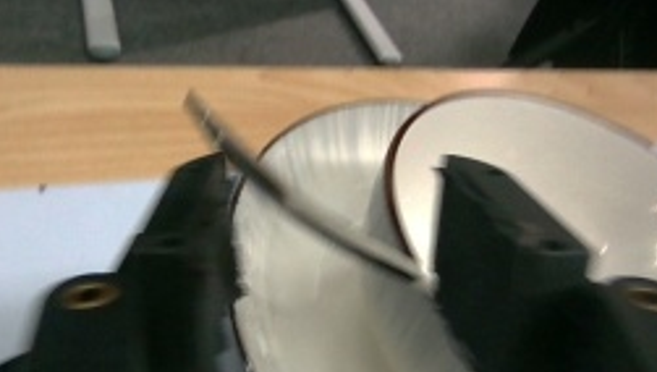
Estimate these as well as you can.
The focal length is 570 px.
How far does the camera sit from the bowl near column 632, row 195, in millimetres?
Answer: 186
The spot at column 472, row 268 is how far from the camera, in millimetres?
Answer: 88
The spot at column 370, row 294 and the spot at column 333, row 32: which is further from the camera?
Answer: spot at column 333, row 32
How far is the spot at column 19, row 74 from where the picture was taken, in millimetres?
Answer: 253
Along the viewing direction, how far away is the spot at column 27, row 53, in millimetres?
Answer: 1157
